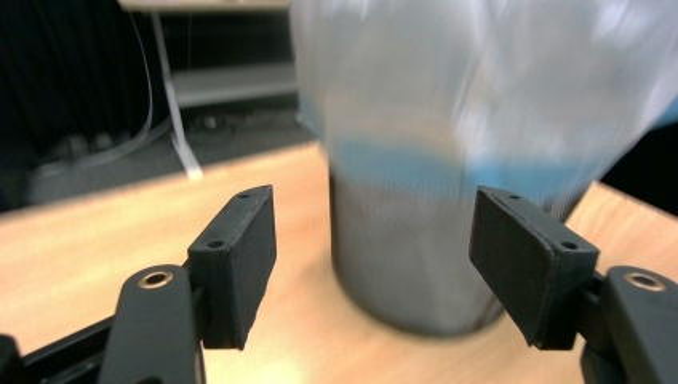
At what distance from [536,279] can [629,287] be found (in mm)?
16

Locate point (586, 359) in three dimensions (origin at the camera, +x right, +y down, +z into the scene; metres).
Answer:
(0.049, 0.033, 0.069)

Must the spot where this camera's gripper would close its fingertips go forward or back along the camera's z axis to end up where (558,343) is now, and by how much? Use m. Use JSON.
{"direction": "back", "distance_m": 0.039}

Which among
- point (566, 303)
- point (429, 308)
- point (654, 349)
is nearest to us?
point (654, 349)

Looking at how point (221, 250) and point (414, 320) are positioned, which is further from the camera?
point (414, 320)

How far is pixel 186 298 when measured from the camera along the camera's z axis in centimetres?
6.0

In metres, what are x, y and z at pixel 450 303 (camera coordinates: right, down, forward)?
(0.105, 0.105, 0.328)

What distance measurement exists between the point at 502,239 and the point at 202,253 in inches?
2.82

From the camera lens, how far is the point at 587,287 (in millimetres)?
71

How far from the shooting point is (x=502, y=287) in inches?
3.44

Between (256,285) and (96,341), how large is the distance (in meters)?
0.033

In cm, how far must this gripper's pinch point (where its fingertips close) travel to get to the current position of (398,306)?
26.1

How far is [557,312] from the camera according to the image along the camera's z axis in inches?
2.83

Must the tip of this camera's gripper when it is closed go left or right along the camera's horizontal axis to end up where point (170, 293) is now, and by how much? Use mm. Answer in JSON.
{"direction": "left", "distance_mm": 40}

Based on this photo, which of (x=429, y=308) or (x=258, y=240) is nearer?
(x=258, y=240)

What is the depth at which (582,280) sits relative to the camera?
7.0cm

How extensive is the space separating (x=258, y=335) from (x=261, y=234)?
0.294 meters

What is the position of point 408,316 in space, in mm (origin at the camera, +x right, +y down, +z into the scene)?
(70, 124, 349)

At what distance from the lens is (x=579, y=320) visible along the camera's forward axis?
0.234 ft

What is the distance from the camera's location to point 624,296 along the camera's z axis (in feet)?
0.198

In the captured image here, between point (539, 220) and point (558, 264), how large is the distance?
0.052ft

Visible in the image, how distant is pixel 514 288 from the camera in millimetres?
83

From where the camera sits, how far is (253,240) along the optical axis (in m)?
0.083

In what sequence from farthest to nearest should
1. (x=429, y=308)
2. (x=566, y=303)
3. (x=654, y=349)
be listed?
(x=429, y=308) → (x=566, y=303) → (x=654, y=349)

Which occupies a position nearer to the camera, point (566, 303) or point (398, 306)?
point (566, 303)

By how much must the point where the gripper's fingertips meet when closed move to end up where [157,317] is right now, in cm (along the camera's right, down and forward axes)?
(-3.9, 1.3, -5.8)
